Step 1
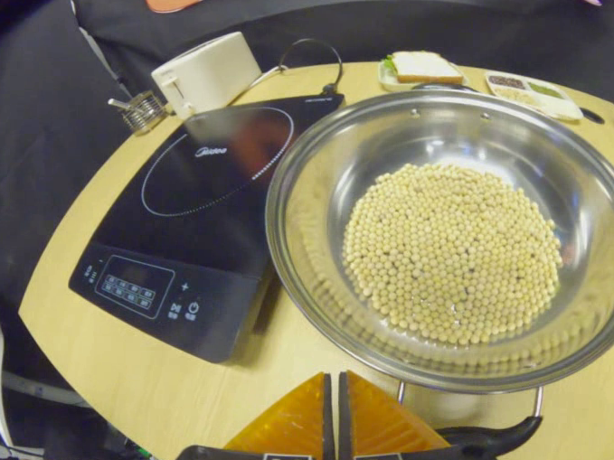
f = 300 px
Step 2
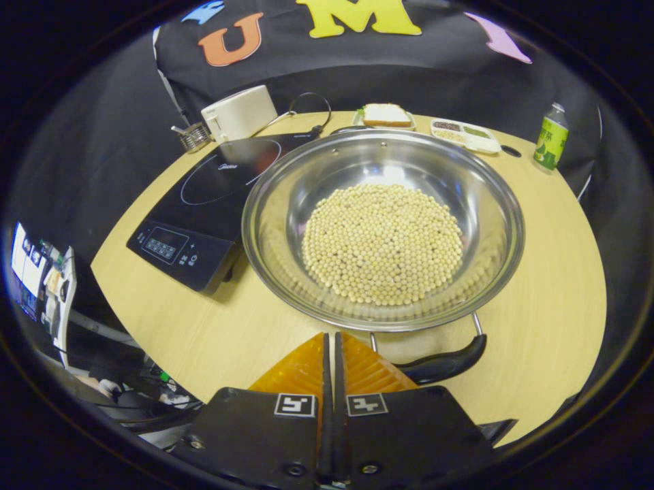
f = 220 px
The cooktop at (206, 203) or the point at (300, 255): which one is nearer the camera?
The point at (300, 255).
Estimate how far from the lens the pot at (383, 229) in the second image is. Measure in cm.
Approximately 24.5 cm.
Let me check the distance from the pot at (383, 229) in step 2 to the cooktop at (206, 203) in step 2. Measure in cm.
Approximately 25.1 cm.
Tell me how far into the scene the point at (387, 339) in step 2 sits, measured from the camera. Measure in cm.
Approximately 18.3 cm.
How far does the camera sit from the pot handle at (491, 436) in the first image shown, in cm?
Approximately 8.6 cm.
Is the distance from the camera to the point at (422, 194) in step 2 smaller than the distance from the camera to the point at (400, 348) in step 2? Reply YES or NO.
NO.
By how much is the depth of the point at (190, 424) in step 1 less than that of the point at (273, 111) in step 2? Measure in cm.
40.5 cm.
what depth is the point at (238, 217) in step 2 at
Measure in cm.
Approximately 25.4 cm.
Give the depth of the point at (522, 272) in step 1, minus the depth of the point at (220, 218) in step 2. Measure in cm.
-7.8 cm.
